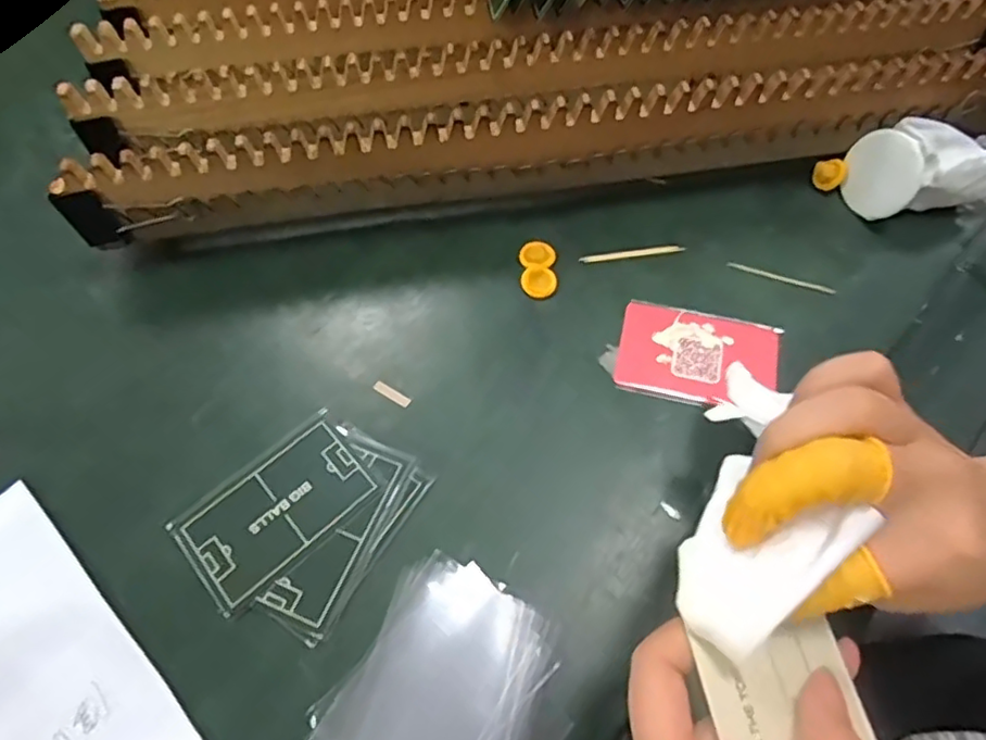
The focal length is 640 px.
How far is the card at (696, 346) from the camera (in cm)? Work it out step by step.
Edges: (618, 342), (777, 374)
True size ≈ 9.0 cm
Size in the image = √((777 − 618)² + (374 − 342)²) = 162 px
Distance from the camera = focal length × true size ÷ size in the image = 640 × 9.0 ÷ 162 = 35.6 cm
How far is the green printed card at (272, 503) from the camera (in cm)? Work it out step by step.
Edges: (195, 572), (355, 454)
True size ≈ 9.5 cm
Size in the image = √((355 − 195)² + (572 − 454)²) = 199 px
Distance from the camera = focal length × true size ÷ size in the image = 640 × 9.5 ÷ 199 = 30.6 cm
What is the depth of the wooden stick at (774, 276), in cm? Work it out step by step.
Edges: (726, 264), (837, 293)
True size ≈ 6.8 cm
Size in the image = √((837 − 726)² + (293 − 264)²) = 115 px
Distance from the camera = focal length × true size ÷ size in the image = 640 × 6.8 ÷ 115 = 37.8 cm
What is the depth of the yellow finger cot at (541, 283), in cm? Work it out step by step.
Edges: (519, 282), (558, 282)
True size ≈ 2.3 cm
Size in the image = 558 − 519 = 39 px
Distance from the camera = focal length × true size ÷ size in the image = 640 × 2.3 ÷ 39 = 37.7 cm
